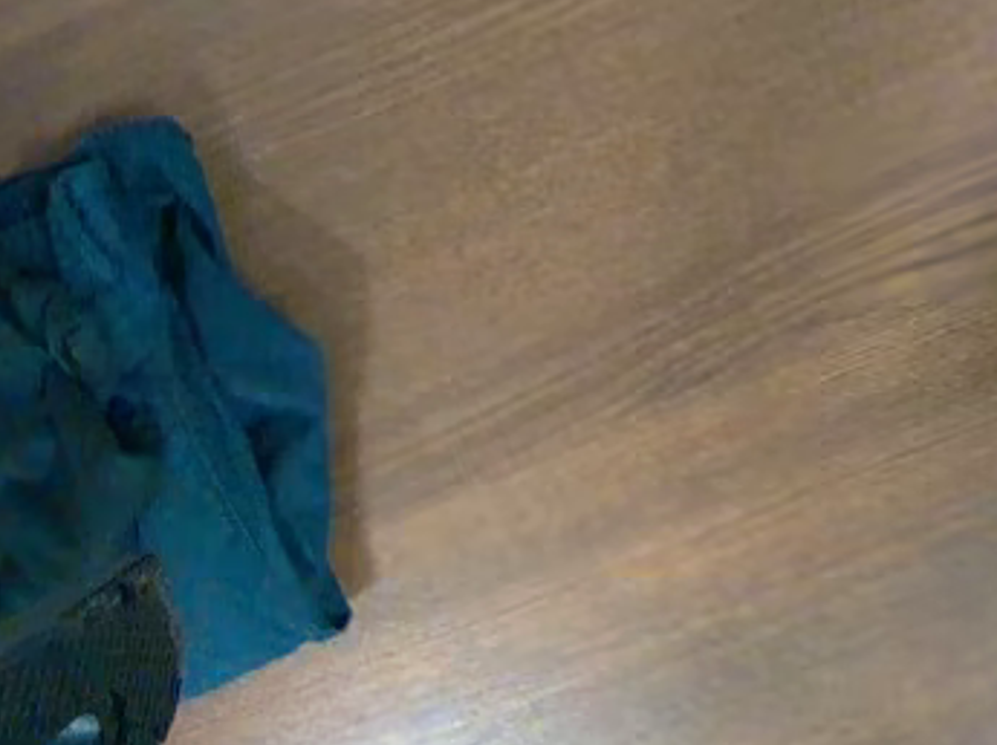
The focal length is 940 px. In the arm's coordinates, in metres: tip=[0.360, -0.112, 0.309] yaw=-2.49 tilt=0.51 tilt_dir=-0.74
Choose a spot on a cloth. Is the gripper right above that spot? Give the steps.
Cloth: pixel (30, 437)
Spot straight below the gripper: (712, 379)
Error right in the image ≈ -0.281 m
Error up in the image ≈ -0.024 m
Image right, in the arm's axes = (cos(yaw), sin(yaw)) = (cos(-2.49), sin(-2.49)) = (-0.795, -0.606)
Image up, in the arm's axes = (-sin(yaw), cos(yaw)) = (0.606, -0.795)
Move = error right × image right + error up × image up = -0.281 × (-0.795, -0.606) + (-0.024) × (0.606, -0.795) = (0.209, 0.189) m
Target = tip + move = (0.360, -0.112) + (0.209, 0.189) = (0.569, 0.077) m
Distance to move = √(0.209² + 0.189²) = 0.282 m
Lined up (within 0.02 m)? 0.282 ≥ 0.02, so no
